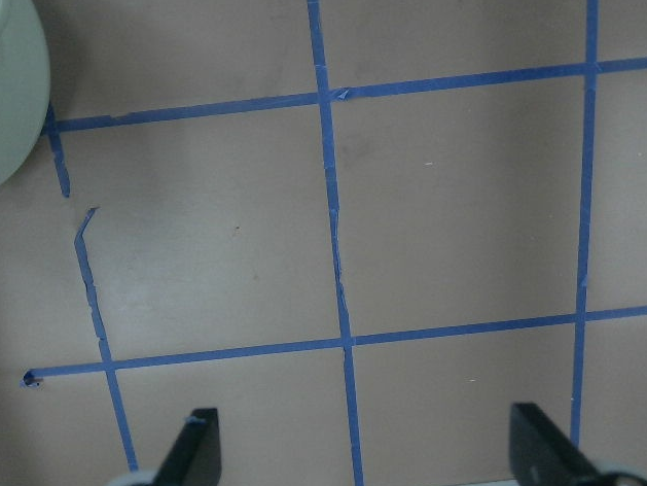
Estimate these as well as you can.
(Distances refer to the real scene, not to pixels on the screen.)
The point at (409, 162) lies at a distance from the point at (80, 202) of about 308 millimeters.
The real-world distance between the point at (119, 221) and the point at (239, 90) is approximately 167 millimeters.
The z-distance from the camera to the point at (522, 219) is 456 millimeters.
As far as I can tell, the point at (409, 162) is 440 millimeters from the camera.
